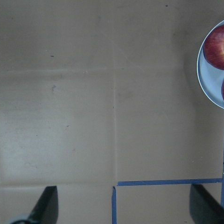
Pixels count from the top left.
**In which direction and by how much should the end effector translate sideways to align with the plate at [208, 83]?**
18.4 cm to the right.

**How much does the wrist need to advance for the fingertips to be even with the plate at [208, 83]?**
27.2 cm.

